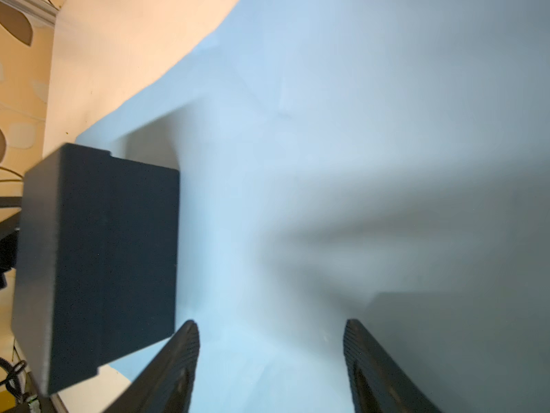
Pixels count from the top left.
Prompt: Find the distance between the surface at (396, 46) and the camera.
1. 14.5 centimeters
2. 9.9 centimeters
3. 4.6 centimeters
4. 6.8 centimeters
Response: 2

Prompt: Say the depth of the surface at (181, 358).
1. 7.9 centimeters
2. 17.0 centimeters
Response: 1

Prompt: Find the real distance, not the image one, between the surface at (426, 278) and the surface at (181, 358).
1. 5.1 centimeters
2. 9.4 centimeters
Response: 2

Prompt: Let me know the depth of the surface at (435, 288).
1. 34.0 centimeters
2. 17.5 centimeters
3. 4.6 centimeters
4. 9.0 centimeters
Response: 4

